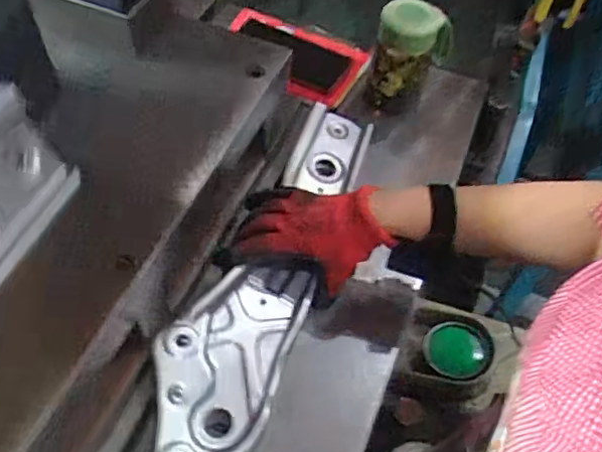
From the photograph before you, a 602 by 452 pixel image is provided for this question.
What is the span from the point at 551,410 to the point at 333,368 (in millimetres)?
301

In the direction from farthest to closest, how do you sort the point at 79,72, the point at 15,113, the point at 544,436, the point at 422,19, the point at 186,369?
the point at 422,19 > the point at 79,72 > the point at 186,369 > the point at 15,113 > the point at 544,436

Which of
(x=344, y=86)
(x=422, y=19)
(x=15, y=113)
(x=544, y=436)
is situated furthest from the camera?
(x=344, y=86)

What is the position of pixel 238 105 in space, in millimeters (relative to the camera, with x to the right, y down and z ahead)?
(-64, -123, 596)

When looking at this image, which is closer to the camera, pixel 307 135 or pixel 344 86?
pixel 307 135

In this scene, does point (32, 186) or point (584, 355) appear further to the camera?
point (32, 186)

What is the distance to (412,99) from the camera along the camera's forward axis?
2.522ft

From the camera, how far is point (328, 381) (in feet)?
1.810

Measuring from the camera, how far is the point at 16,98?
14.74 inches

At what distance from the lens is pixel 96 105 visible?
0.598m

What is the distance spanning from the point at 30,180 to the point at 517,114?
978 mm

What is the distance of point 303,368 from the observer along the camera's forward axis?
555mm

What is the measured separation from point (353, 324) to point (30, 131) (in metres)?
0.378

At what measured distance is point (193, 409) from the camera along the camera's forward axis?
0.490 m

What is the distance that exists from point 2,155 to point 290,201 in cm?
26.2

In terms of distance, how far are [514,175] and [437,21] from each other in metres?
0.653

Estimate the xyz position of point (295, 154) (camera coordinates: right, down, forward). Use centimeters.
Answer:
(-0.6, -8.1, 66.0)

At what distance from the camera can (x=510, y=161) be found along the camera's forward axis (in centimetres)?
120.9

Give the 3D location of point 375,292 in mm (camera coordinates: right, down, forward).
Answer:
(79, 70, 614)

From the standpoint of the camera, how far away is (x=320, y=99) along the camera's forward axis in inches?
29.13

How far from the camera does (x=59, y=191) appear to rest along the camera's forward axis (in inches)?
15.52

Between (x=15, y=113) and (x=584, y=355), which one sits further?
(x=15, y=113)

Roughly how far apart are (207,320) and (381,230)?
0.580ft
